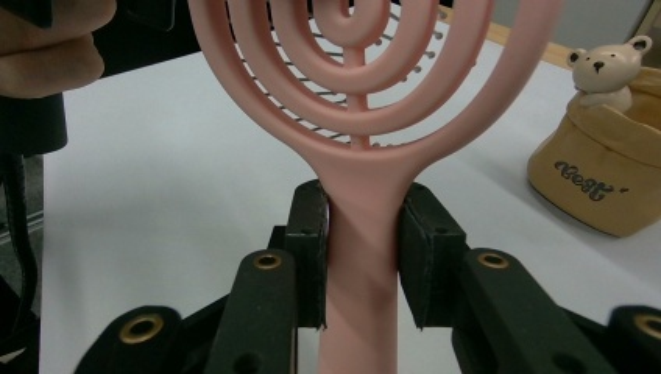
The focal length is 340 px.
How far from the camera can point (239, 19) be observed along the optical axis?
0.251 ft

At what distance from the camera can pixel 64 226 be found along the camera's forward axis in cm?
25.2

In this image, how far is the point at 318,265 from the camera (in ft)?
0.248

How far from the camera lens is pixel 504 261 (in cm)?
7.0

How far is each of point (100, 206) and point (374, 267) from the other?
26.0 centimetres

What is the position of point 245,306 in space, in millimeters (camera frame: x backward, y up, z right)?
(-57, -20, -14)

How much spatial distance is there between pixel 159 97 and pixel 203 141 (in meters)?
0.114

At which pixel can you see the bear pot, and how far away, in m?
(605, 167), 0.189 m

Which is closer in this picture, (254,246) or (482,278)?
(482,278)

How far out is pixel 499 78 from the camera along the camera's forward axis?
2.64 inches

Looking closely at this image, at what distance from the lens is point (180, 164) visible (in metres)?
0.295

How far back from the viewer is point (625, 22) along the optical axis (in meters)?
1.122

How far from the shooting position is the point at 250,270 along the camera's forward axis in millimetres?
67

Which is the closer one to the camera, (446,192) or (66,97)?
(446,192)

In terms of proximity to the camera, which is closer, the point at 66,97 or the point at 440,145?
the point at 440,145

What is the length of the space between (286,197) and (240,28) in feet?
0.613

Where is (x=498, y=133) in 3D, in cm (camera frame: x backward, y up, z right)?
(-29.3, 4.6, 14.6)

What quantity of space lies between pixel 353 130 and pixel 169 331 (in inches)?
2.23
